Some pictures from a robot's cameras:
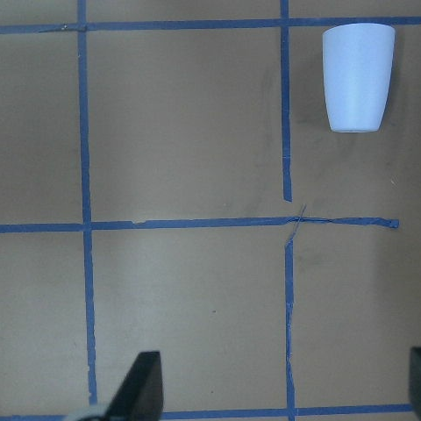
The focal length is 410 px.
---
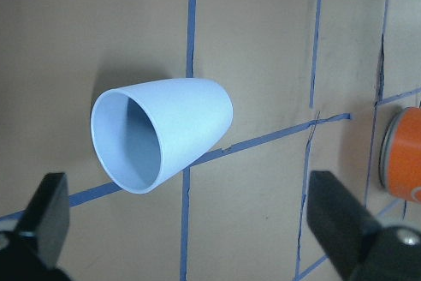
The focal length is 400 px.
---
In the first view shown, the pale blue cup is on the right.
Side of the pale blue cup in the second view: left.
